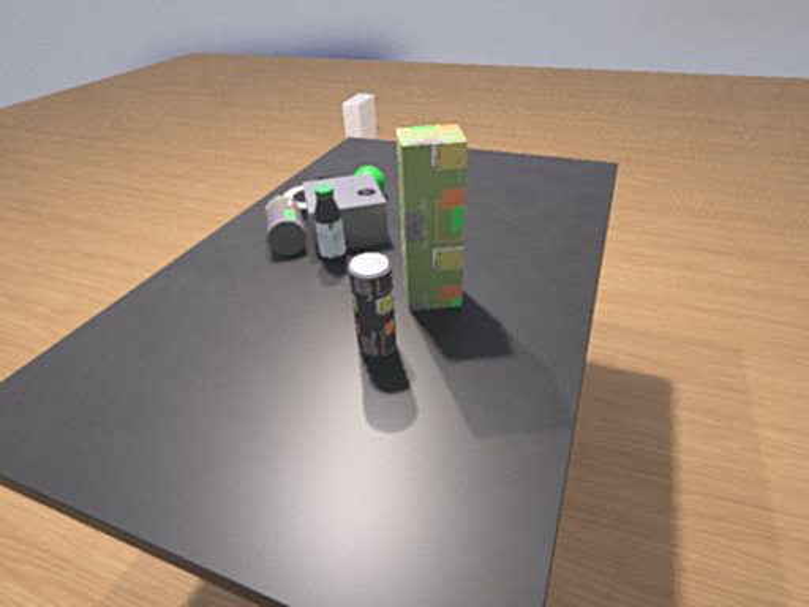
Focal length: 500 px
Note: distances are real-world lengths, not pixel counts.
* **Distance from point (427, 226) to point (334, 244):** 225mm
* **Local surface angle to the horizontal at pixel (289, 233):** 90 degrees
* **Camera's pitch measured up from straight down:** 53 degrees
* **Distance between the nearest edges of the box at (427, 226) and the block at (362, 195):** 146mm
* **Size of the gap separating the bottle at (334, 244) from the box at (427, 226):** 133mm
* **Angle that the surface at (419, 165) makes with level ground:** 90 degrees
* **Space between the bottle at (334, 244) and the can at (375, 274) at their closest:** 202mm
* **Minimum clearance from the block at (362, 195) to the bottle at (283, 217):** 11mm
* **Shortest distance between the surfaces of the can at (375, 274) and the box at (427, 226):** 62mm
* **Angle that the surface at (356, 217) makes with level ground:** 90 degrees
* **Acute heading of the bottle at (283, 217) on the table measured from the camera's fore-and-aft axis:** 14 degrees
